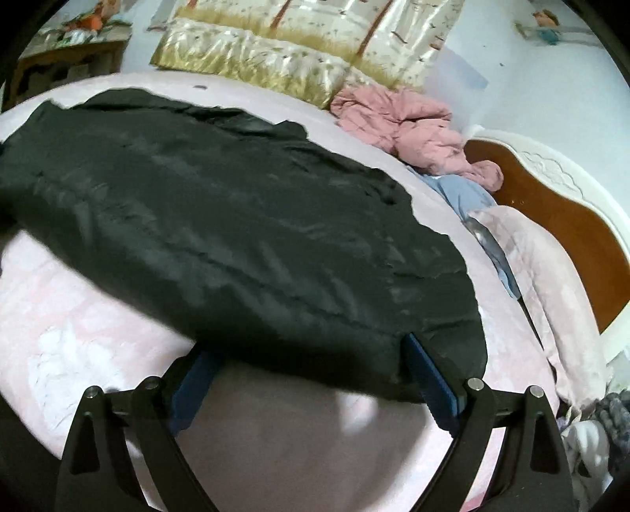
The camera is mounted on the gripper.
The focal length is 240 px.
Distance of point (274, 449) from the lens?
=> 86 millimetres.
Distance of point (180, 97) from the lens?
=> 467 millimetres.
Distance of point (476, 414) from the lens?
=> 51 millimetres.
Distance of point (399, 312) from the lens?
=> 122 millimetres.
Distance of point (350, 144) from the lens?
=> 695 millimetres.
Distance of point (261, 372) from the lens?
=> 111 millimetres.
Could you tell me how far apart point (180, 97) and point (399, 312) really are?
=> 728 millimetres.
